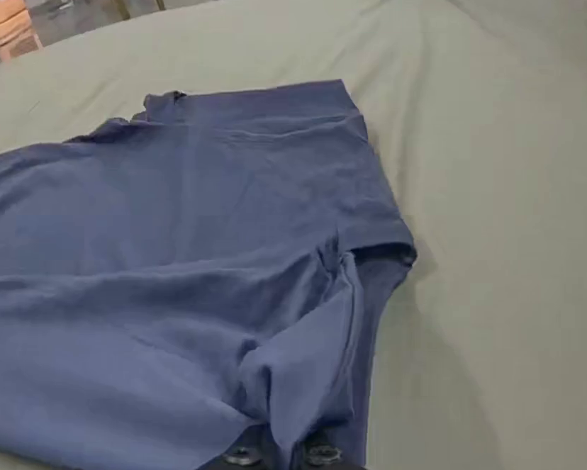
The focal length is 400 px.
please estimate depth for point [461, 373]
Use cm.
It's 18.6 centimetres away.
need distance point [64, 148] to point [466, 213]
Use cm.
Roughly 39.5 centimetres.
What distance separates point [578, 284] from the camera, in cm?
About 20.9 centimetres from the camera.
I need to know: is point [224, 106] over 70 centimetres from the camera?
no
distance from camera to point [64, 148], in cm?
38.6 centimetres.
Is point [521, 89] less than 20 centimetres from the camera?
no
